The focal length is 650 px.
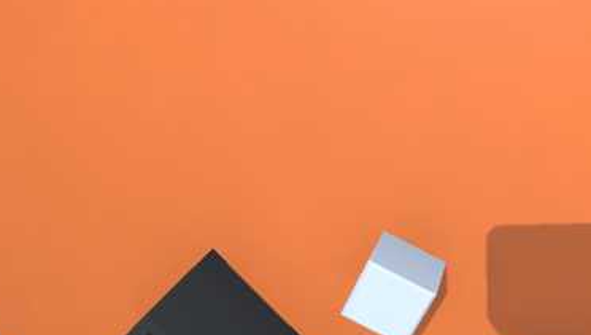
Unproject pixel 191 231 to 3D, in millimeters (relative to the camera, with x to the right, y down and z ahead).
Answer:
(-56, 33, 342)

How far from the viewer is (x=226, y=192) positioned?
1.069 feet

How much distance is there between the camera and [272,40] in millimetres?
291

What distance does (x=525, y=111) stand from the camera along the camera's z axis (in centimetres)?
26.0

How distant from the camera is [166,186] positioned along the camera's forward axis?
0.338 metres

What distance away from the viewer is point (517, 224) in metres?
0.278

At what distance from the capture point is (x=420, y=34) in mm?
266

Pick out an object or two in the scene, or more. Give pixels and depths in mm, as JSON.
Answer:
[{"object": "block", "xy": [394, 289], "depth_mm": 273}]

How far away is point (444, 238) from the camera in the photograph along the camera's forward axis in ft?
0.960

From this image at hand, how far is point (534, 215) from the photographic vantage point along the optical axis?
0.897 ft
